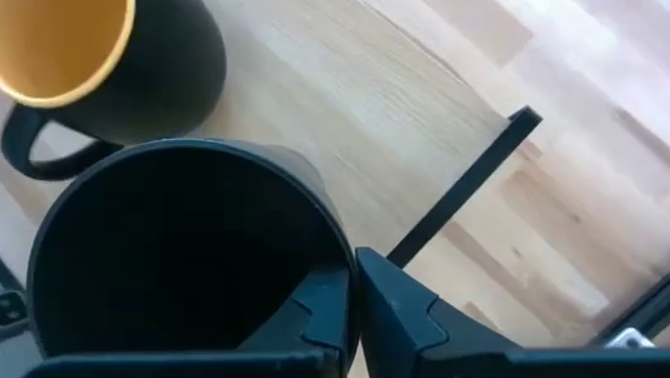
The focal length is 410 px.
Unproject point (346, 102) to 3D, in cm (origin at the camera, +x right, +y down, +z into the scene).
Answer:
(0.7, -5.6, 26.6)

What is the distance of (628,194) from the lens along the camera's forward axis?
1.218 ft

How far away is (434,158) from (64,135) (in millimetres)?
438

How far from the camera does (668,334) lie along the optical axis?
35.4cm

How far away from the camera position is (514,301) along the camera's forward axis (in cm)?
38.3

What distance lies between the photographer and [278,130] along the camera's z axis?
0.273m

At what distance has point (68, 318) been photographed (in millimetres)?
105

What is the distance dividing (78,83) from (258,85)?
4.26 inches

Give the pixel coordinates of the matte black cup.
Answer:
(180,239)

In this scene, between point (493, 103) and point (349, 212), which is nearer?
point (349, 212)

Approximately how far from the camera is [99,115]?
196mm

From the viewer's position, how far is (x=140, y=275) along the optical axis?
12.9 centimetres

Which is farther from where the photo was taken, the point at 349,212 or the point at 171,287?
the point at 349,212

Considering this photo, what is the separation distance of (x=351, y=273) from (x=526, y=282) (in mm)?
347

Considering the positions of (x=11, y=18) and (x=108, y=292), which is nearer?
(x=108, y=292)

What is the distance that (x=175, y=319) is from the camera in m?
0.135

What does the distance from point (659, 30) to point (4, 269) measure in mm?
739

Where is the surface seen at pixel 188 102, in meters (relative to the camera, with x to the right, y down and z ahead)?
(-0.085, -0.050, 0.232)
